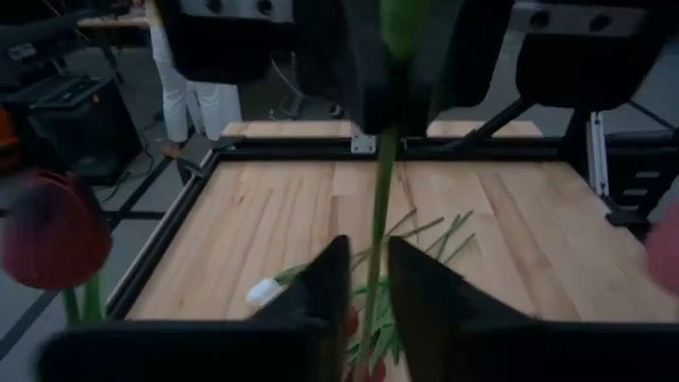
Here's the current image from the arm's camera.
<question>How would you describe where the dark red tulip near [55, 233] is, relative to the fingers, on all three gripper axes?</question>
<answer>left 11.2 centimeters, then up 0.0 centimeters, then forward 1.2 centimeters</answer>
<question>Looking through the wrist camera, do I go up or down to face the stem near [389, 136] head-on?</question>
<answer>up</answer>
